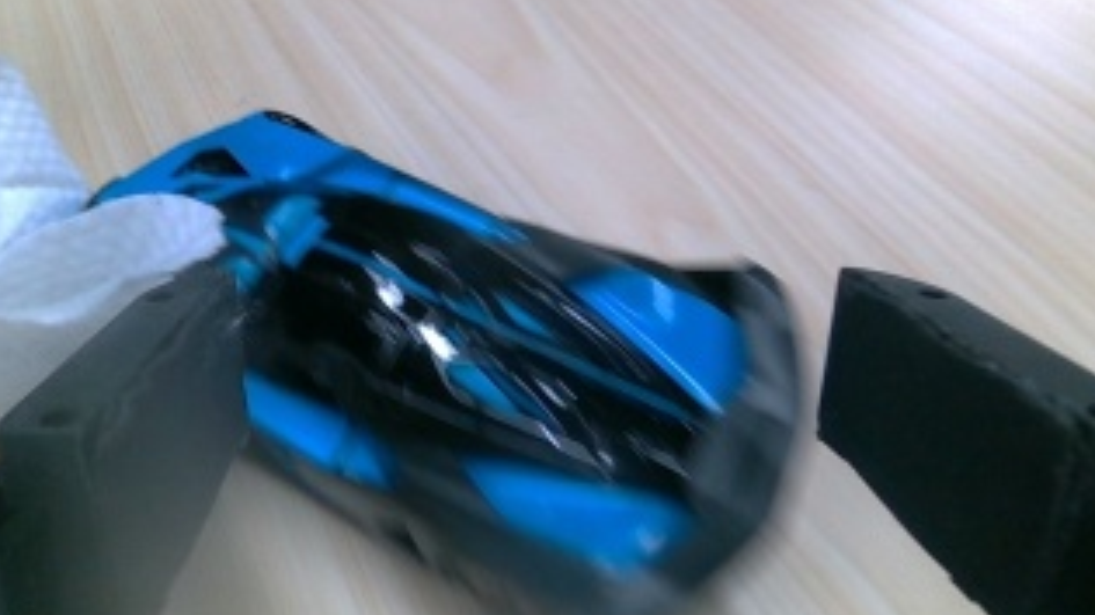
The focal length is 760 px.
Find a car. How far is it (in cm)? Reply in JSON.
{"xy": [523, 387], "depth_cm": 12.6}
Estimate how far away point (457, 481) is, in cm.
11.9
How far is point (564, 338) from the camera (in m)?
0.131
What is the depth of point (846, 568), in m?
0.135
